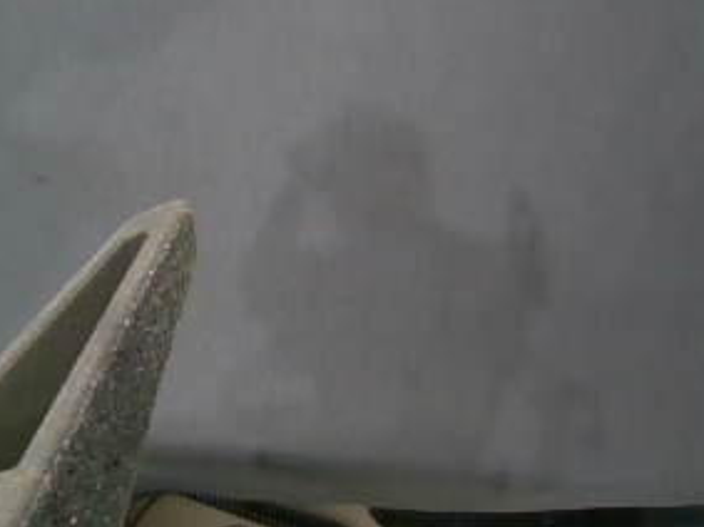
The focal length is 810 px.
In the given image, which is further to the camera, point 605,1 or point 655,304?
point 605,1

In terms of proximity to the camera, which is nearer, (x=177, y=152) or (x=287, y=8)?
(x=177, y=152)

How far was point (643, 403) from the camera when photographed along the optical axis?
35.9 cm

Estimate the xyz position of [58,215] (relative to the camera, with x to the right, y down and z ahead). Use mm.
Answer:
(-124, -21, 357)

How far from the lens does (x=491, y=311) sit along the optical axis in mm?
363

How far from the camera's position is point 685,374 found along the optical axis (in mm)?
364

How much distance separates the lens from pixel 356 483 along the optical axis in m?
0.350

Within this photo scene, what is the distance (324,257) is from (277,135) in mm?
62

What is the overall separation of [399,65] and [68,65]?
5.94 inches

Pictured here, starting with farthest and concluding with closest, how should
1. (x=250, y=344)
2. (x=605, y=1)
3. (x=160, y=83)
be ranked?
(x=605, y=1)
(x=160, y=83)
(x=250, y=344)

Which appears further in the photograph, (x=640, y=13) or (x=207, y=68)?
(x=640, y=13)

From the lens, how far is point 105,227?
357 mm

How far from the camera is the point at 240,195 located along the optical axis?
36.7 cm

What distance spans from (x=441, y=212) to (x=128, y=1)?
0.176m

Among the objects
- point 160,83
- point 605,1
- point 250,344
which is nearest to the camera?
point 250,344

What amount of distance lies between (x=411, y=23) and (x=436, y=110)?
4.7 cm

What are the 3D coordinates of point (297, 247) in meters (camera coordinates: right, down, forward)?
(-0.023, -0.007, 0.363)

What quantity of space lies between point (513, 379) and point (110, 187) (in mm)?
196

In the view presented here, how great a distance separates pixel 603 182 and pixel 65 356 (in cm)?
33.0

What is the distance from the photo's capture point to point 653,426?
357 mm

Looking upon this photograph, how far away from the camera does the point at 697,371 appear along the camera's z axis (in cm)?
36.4

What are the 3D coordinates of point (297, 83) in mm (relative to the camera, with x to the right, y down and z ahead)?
(-25, -85, 383)

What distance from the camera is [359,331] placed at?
0.356 m
